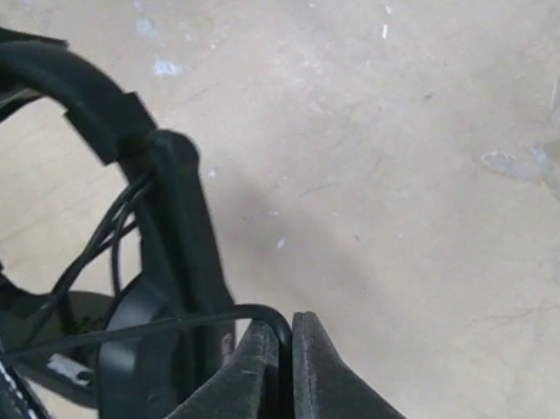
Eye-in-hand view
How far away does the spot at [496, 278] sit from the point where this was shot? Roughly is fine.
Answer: About 0.38m.
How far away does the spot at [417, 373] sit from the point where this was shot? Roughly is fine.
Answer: About 0.39m.
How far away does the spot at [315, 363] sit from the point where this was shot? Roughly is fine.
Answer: About 0.10m.
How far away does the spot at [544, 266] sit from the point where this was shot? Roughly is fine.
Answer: About 0.37m.
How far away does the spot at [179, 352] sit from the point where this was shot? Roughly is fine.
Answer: About 0.24m.
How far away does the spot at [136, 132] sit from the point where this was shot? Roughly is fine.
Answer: About 0.24m.
